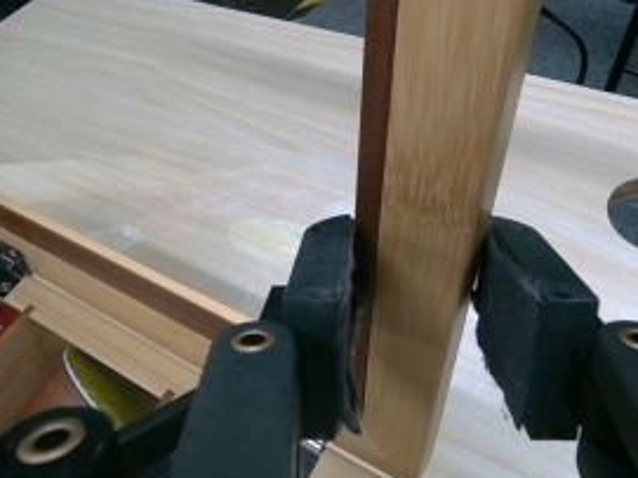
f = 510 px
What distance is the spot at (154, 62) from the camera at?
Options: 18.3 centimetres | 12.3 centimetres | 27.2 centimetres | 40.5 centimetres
40.5 centimetres

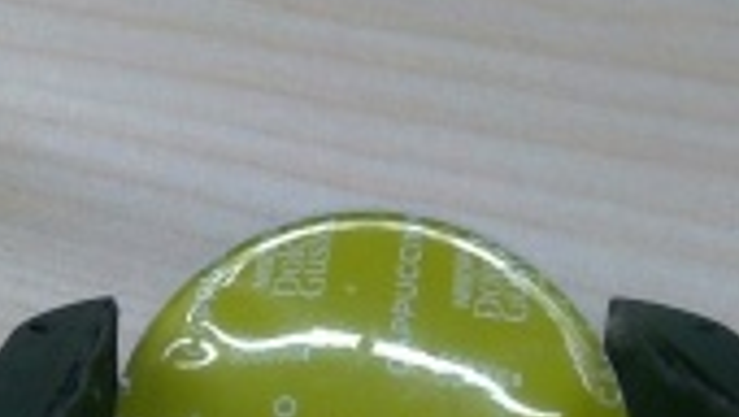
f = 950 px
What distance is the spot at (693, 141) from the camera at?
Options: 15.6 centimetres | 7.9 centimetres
15.6 centimetres

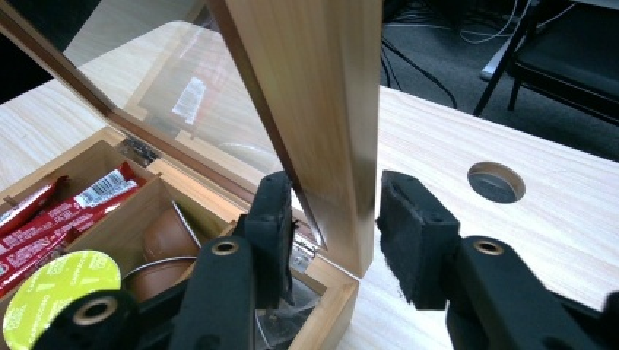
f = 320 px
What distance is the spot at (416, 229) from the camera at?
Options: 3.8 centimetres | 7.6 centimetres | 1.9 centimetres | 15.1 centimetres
7.6 centimetres

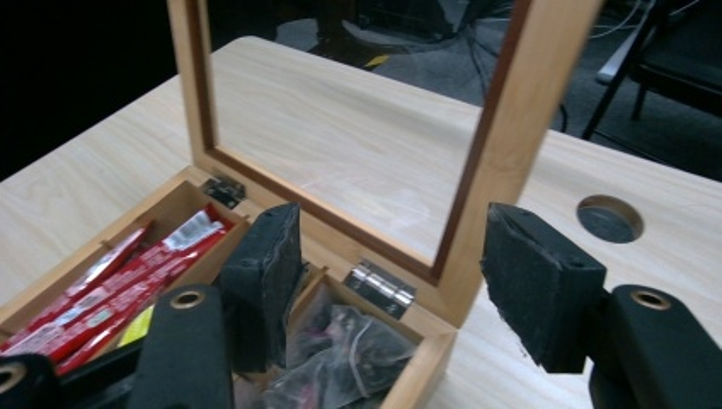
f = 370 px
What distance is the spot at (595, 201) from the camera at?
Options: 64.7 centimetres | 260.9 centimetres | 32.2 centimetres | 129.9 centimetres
32.2 centimetres

